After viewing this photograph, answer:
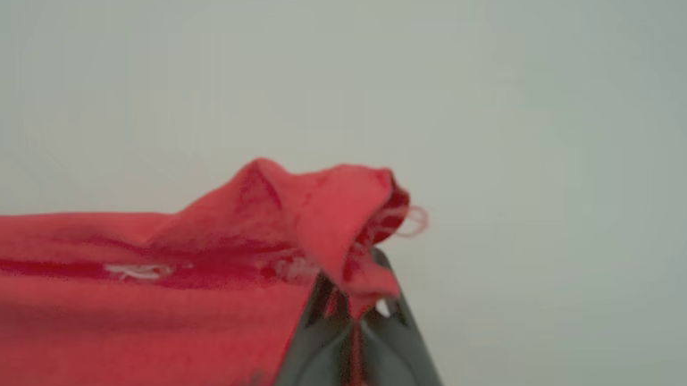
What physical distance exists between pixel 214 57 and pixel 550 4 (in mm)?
208

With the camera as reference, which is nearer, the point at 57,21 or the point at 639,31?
the point at 639,31

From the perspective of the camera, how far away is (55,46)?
307 mm

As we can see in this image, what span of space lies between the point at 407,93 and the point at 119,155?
215 millimetres

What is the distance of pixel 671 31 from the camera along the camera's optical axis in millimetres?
255

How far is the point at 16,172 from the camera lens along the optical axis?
345 millimetres

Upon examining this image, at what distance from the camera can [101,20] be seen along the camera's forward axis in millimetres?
296

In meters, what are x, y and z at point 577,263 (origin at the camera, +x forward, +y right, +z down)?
(0.285, 0.157, 0.047)

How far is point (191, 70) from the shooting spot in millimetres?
298

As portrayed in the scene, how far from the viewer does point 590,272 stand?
0.935 ft

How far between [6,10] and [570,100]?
1.221ft

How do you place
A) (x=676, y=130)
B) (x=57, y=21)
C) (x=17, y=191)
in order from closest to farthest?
(x=676, y=130)
(x=57, y=21)
(x=17, y=191)

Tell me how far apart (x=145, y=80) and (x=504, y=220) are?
260 mm

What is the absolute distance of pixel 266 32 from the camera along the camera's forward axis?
0.283 metres

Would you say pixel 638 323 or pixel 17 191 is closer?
pixel 638 323

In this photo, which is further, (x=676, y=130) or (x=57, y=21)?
(x=57, y=21)

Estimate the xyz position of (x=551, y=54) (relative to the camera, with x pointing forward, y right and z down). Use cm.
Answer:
(26.4, 12.4, -8.2)

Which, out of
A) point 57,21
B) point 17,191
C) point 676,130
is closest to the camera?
point 676,130

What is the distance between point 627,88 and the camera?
0.259 m

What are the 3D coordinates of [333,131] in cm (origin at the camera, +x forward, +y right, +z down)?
(28.8, -0.6, -3.9)

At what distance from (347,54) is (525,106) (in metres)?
0.114

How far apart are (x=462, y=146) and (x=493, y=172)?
0.085 ft

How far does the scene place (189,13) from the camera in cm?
28.7
